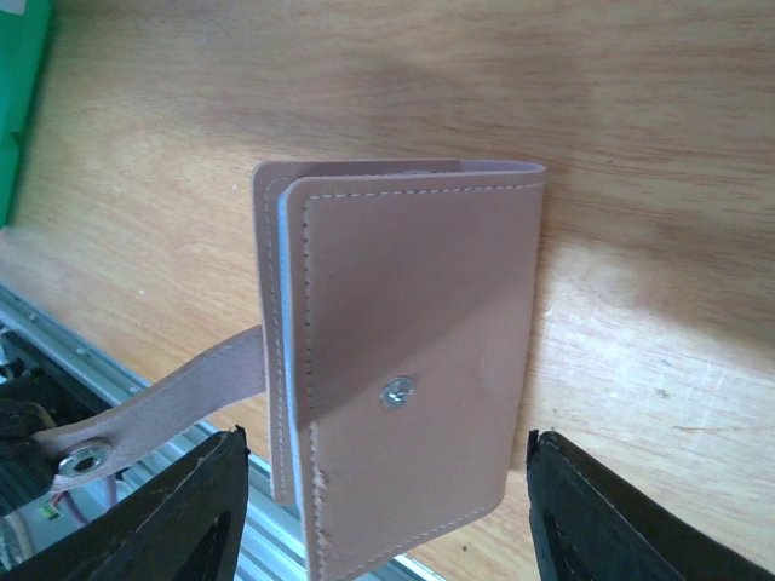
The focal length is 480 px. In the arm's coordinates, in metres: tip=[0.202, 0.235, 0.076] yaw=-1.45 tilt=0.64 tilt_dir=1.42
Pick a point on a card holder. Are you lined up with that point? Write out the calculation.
Card holder: pixel (412, 364)
Spot straight below the gripper: (479, 376)
Gap right in the image ≈ -0.010 m
Gap up in the image ≈ 0.008 m
Image right, in the arm's axes = (cos(yaw), sin(yaw)) = (cos(-1.45), sin(-1.45)) = (0.121, -0.993)
Image up, in the arm's axes = (-sin(yaw), cos(yaw)) = (0.993, 0.121)
Move = gap right · image right + gap up · image up = -0.010 · (0.121, -0.993) + 0.008 · (0.993, 0.121) = (0.007, 0.011) m
New position = tip + move = (0.202, 0.235) + (0.007, 0.011) = (0.209, 0.246) m
Length of the move = √(0.007² + 0.011²) = 0.013 m
Lined up (within 0.02 m)? 0.013 < 0.02, so yes
